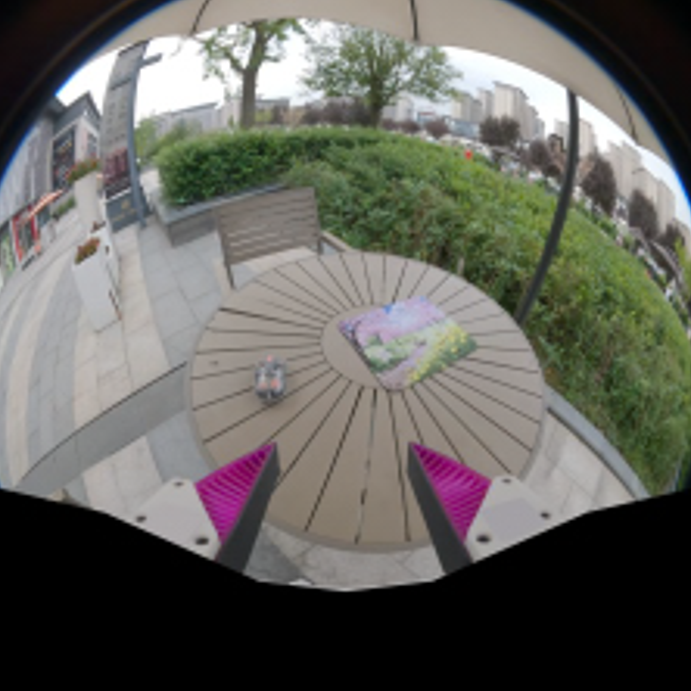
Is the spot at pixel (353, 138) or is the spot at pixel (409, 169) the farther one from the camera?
The spot at pixel (353, 138).

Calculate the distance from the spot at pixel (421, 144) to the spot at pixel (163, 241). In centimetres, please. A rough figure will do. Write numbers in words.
Three hundred ninety-one centimetres.

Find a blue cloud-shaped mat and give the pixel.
Not found.

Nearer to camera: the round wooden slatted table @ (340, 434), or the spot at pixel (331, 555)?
The round wooden slatted table @ (340, 434).

